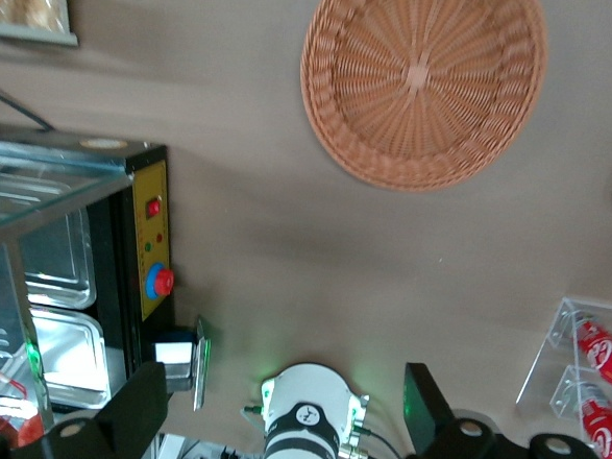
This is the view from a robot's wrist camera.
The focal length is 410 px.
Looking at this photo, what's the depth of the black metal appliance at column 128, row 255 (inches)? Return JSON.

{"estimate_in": 22.6}

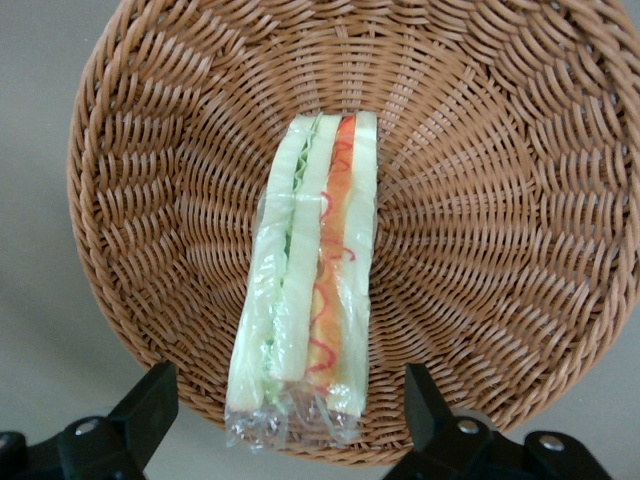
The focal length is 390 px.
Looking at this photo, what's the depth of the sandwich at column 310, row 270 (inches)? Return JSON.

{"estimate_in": 6.0}

